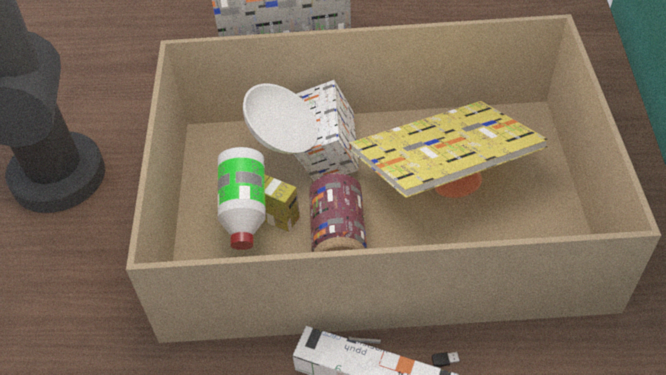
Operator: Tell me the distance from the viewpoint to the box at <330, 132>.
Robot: 1068 mm
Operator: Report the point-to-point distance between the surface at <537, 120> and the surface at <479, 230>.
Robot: 244 mm
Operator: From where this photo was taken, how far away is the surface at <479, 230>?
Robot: 1059 mm
